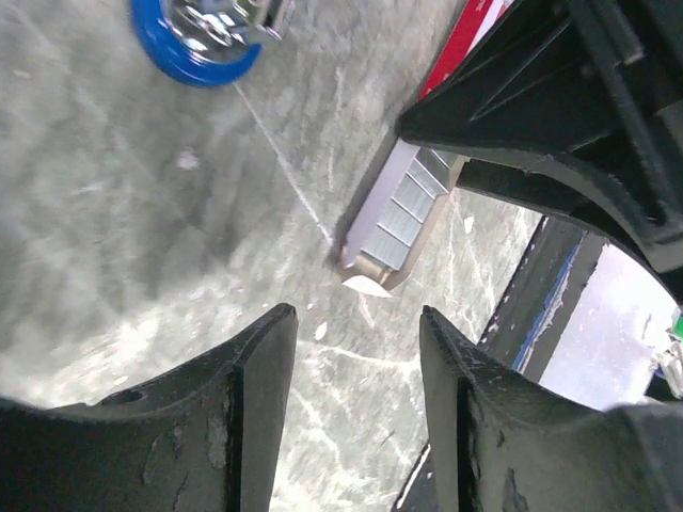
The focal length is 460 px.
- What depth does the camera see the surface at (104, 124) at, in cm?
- 13.2 centimetres
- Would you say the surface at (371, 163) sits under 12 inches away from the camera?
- yep
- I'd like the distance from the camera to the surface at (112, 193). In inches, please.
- 5.5 inches
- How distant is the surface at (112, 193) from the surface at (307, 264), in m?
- 0.078 metres
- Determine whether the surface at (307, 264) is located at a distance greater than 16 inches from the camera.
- nope
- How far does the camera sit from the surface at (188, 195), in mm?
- 153 millimetres
